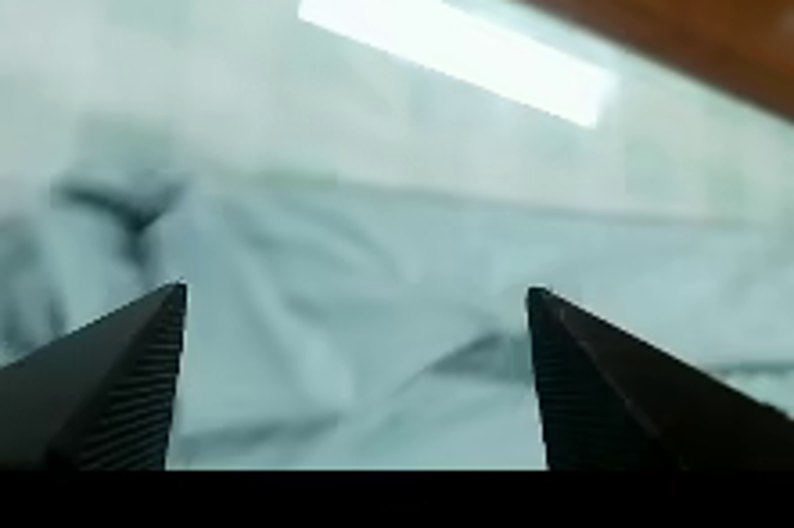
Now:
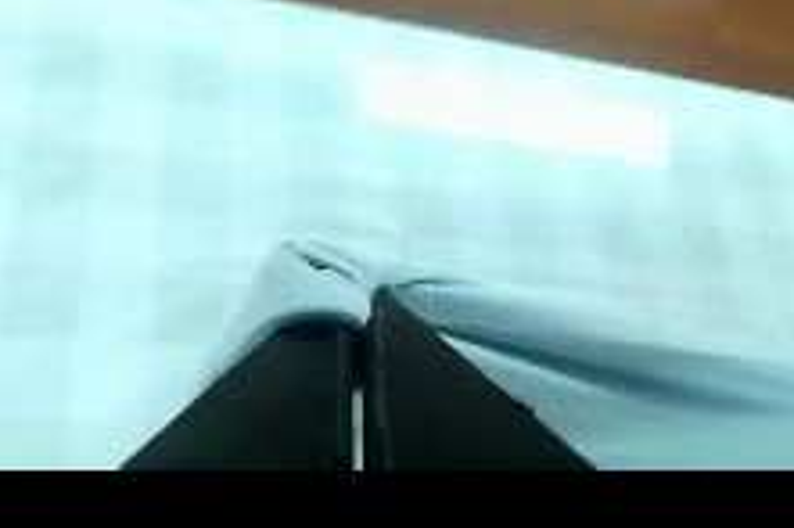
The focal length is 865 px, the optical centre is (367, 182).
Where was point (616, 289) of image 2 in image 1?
hidden
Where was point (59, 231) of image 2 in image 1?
out of view
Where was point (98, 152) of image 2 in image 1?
out of view
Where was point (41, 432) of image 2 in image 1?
out of view
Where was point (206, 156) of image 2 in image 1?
[142, 96]
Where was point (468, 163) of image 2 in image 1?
[488, 159]
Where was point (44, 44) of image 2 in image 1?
out of view
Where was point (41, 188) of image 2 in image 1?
out of view
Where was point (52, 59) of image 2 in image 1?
out of view
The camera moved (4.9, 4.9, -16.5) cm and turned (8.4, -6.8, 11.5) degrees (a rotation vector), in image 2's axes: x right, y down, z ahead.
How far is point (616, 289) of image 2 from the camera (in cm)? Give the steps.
Match in image 1: hidden, so can't triangulate
Depth ≈ 60.4 cm
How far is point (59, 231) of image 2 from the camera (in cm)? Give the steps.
Match in image 1: out of view, so can't triangulate
Depth ≈ 47.8 cm
